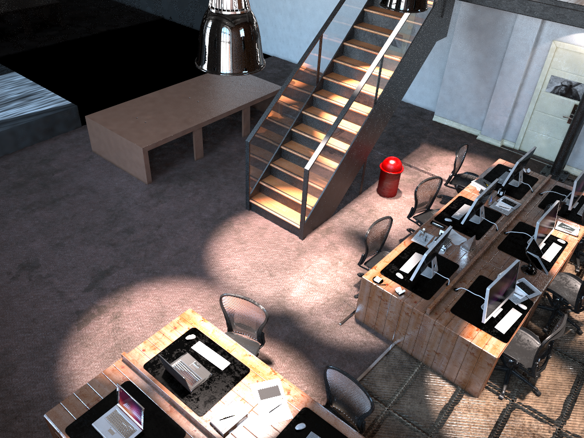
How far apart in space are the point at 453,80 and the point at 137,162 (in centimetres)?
675

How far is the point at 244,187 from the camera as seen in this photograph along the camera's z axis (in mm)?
8912

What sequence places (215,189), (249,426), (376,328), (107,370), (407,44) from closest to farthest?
(249,426) < (107,370) < (376,328) < (407,44) < (215,189)

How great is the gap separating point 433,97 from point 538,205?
4815mm

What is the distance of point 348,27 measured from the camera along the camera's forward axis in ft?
27.7

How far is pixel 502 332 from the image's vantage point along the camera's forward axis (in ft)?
18.3

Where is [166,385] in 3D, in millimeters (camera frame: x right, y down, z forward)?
(-1204, 1592, 4843)

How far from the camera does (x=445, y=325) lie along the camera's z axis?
5639 mm

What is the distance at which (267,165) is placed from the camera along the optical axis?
830cm

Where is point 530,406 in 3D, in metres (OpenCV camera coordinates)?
(2.69, 2.13, 5.72)

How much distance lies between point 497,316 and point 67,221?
632cm

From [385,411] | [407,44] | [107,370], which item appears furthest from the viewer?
[407,44]

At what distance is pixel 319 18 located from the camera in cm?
1267

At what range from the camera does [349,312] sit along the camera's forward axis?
263 inches

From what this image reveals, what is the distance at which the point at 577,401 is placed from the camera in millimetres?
5810

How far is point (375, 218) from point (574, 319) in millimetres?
3184

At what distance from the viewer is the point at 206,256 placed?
24.3 ft

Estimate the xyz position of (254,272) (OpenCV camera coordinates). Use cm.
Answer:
(-53, 76, 721)

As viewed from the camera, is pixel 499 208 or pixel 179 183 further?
pixel 179 183

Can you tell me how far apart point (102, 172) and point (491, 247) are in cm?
659

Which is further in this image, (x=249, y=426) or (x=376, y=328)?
(x=376, y=328)

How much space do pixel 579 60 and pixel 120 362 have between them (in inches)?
358

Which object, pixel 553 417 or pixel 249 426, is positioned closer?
pixel 249 426
